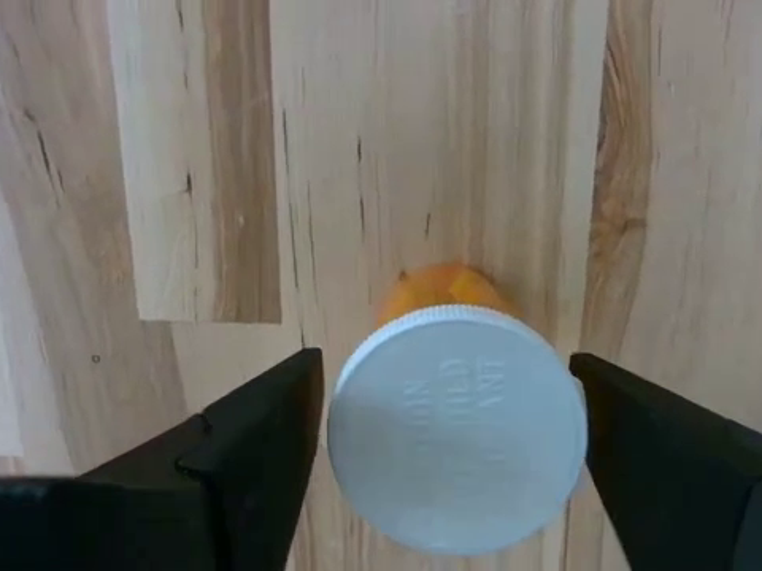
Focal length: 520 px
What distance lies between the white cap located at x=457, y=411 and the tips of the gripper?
roughly 0.022 m
